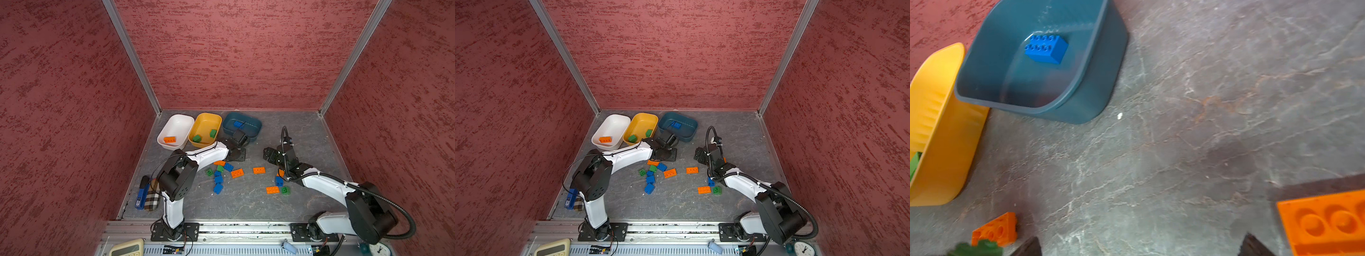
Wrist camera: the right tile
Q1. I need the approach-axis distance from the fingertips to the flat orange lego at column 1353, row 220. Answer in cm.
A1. About 3 cm.

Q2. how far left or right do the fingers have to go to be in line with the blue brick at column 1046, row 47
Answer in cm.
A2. 13 cm left.

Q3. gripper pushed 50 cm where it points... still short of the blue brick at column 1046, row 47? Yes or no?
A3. No.

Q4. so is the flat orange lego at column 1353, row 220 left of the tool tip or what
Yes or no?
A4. No.

